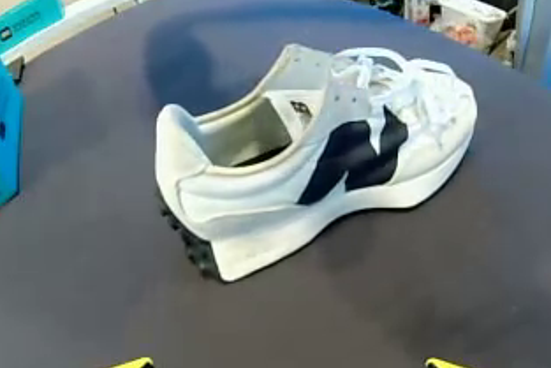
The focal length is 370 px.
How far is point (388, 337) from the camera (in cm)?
23.1
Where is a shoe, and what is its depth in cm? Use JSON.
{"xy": [354, 129], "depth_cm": 24.0}
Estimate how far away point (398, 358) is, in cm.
22.1
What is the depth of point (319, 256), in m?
0.28
